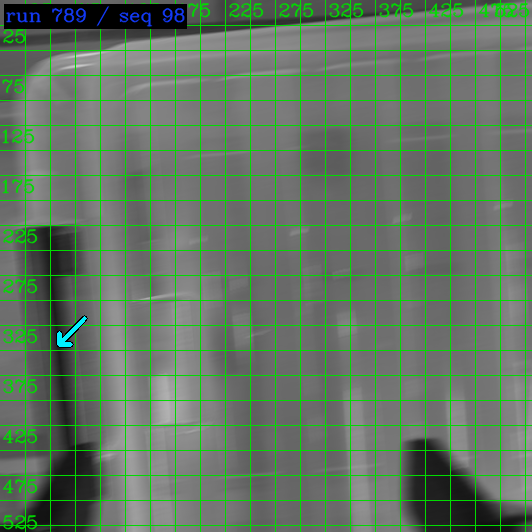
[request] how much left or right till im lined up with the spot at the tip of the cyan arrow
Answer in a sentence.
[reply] It's 9.8 cm to the left.
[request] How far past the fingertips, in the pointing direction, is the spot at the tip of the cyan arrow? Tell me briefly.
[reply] About 13.8 cm.
